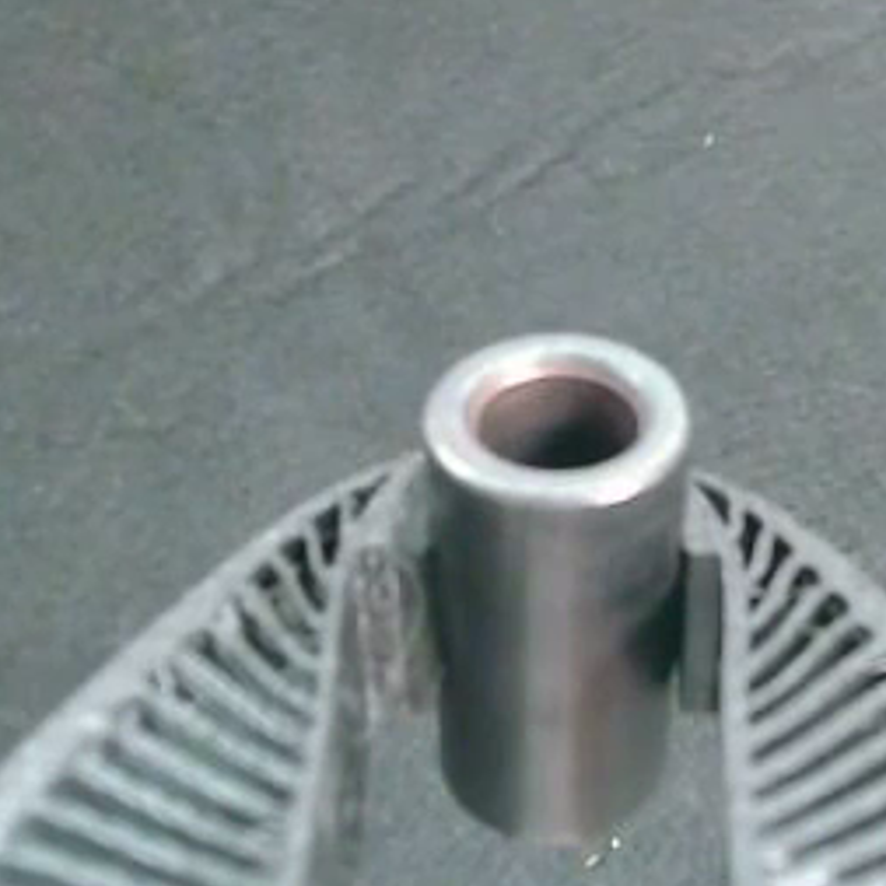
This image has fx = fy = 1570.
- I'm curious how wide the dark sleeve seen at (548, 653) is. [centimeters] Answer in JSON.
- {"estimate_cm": 1.9}
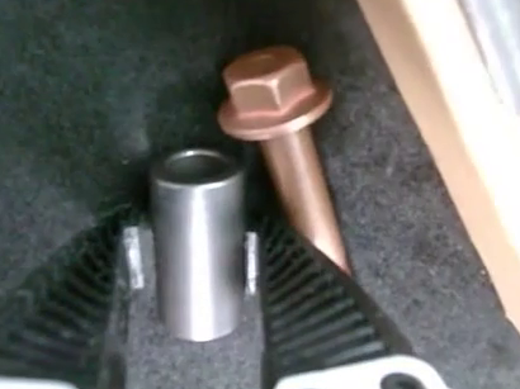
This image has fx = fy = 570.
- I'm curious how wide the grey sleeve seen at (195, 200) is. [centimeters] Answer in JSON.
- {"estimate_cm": 1.7}
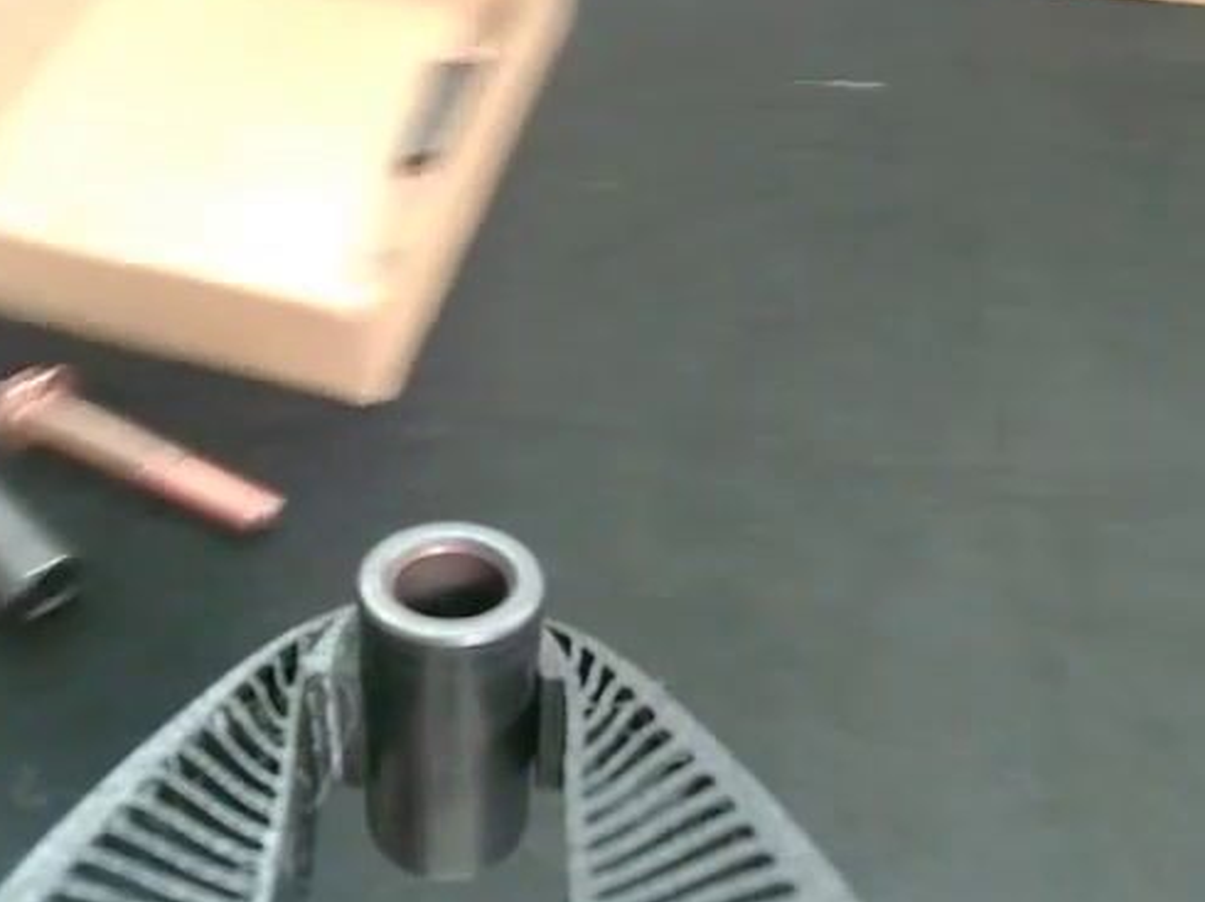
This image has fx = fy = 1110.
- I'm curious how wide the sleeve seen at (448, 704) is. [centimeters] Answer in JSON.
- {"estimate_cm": 1.8}
